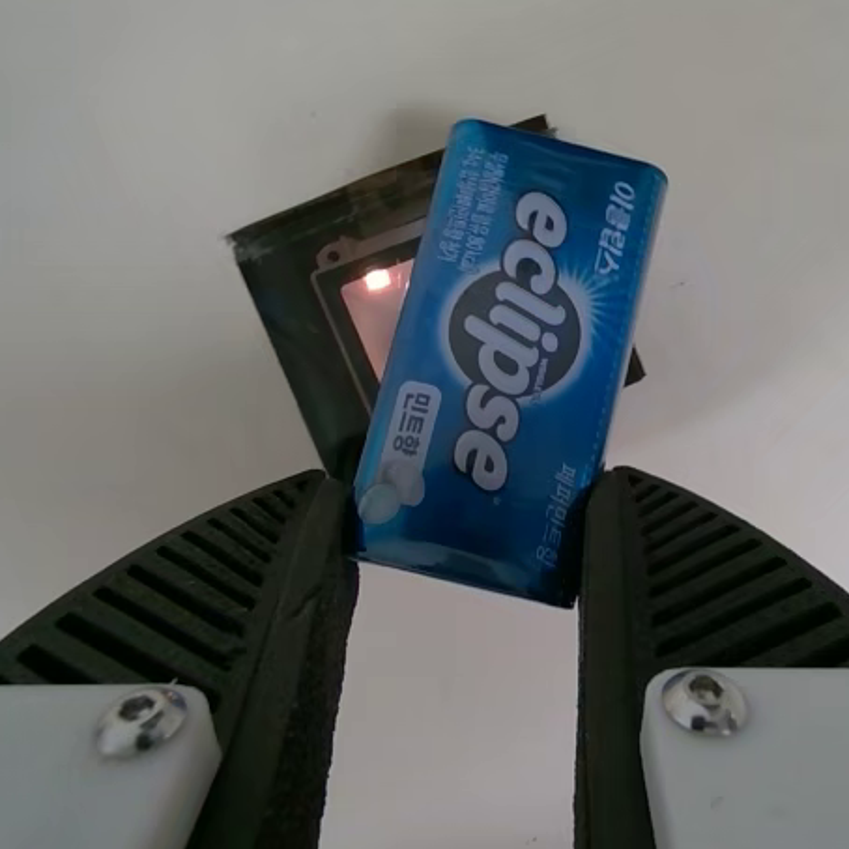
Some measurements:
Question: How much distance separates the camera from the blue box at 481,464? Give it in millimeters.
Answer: 116 millimeters

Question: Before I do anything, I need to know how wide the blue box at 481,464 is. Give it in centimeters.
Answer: 3.7 centimeters

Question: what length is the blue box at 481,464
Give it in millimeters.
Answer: 73 millimeters

